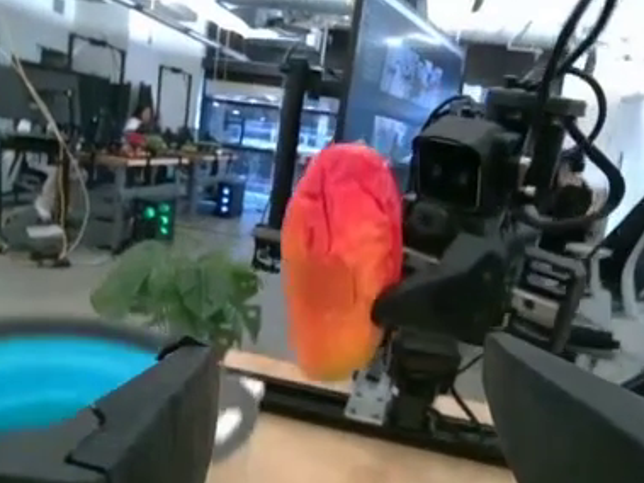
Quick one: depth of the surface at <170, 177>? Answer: 564.9 cm
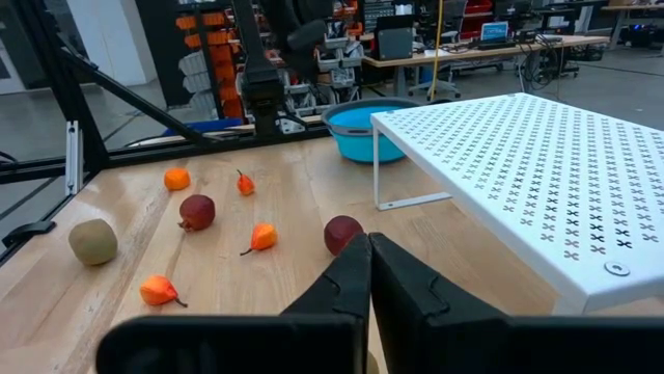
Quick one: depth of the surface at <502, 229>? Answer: 20.4 cm
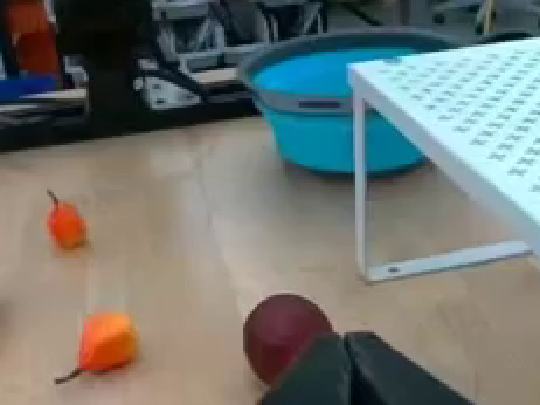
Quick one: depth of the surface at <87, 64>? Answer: 73.1 cm
